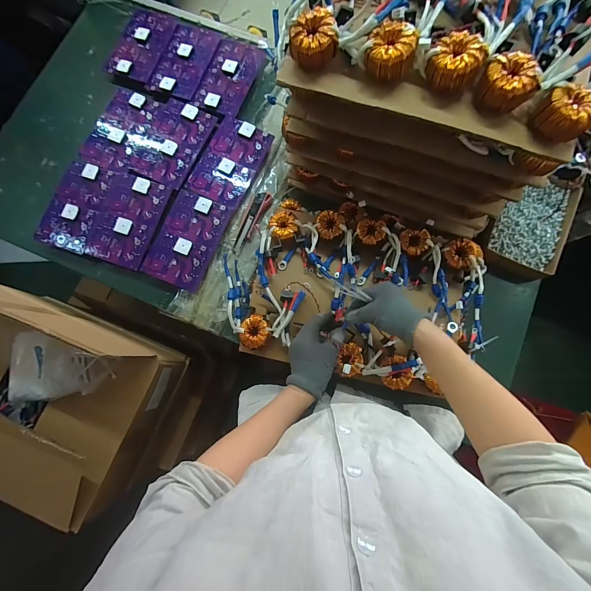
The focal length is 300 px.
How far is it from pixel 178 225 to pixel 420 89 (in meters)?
0.50

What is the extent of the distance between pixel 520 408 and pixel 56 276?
2072 mm

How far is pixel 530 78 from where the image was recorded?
350mm

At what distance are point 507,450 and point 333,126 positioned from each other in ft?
1.58

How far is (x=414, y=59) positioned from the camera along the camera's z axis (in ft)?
1.26

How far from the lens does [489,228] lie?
24.33 inches

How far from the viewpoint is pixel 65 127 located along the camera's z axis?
0.73 m

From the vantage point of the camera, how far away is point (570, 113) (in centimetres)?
34.6

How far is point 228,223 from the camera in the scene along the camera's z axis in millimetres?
665

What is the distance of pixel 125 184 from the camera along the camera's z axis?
669mm

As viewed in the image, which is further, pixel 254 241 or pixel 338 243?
pixel 254 241

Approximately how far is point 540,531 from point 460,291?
0.40 metres

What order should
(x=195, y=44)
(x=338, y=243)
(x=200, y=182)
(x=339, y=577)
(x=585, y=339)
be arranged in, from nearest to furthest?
(x=339, y=577)
(x=338, y=243)
(x=200, y=182)
(x=195, y=44)
(x=585, y=339)

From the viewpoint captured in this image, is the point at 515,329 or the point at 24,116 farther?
the point at 24,116

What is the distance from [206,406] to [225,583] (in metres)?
0.75

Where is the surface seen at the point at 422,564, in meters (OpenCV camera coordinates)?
(0.086, 0.182, 0.204)

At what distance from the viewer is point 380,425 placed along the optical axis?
35.0 centimetres

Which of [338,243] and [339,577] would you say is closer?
[339,577]

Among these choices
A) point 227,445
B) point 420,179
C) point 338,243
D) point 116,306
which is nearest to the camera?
point 227,445

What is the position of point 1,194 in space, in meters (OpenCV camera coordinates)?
(-0.689, -0.237, 0.705)

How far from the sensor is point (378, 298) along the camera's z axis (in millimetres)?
454

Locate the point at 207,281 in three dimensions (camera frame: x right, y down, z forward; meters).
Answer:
(-0.189, -0.030, 0.650)

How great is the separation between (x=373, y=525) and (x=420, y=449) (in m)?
0.10
